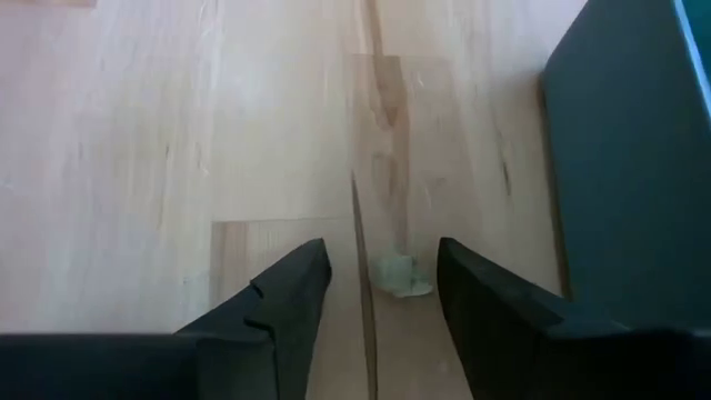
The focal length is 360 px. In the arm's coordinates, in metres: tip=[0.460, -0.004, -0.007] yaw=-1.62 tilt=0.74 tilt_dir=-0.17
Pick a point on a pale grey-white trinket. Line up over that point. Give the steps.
Pale grey-white trinket: at (400, 276)
Going straight down, the gripper lands at: (388, 258)
Gap right in the image ≈ 0.002 m
Gap up in the image ≈ -0.006 m
Image right, in the arm's axes = (cos(yaw), sin(yaw)) = (cos(-1.62), sin(-1.62)) = (-0.049, -0.999)
Image up, in the arm's axes = (-sin(yaw), cos(yaw)) = (0.999, -0.049)
Move = gap right × image right + gap up × image up = 0.002 × (-0.049, -0.999) + (-0.006) × (0.999, -0.049) = (-0.006, -0.002) m
Target = tip + move = (0.460, -0.004) + (-0.006, -0.002) = (0.454, -0.006) m
Length of the move = √((-0.006)² + (-0.002)²) = 0.006 m
Already lined up (within 0.02 m)? 0.006 < 0.02, so yes
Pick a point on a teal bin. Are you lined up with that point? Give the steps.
Teal bin: at (622, 167)
Going straight down, the gripper lands at: (388, 258)
Gap right in the image ≈ 0.054 m
Gap up in the image ≈ 0.018 m
Image right, in the arm's axes = (cos(yaw), sin(yaw)) = (cos(-1.62), sin(-1.62)) = (-0.049, -0.999)
Image up, in the arm's axes = (-sin(yaw), cos(yaw)) = (0.999, -0.049)
Move = gap right × image right + gap up × image up = 0.054 × (-0.049, -0.999) + 0.018 × (0.999, -0.049) = (0.015, -0.055) m
Target = tip + move = (0.460, -0.004) + (0.015, -0.055) = (0.475, -0.059) m
Length of the move = √(0.015² + (-0.055)²) = 0.057 m
Lined up (within 0.02 m)? 0.057 ≥ 0.02, so no
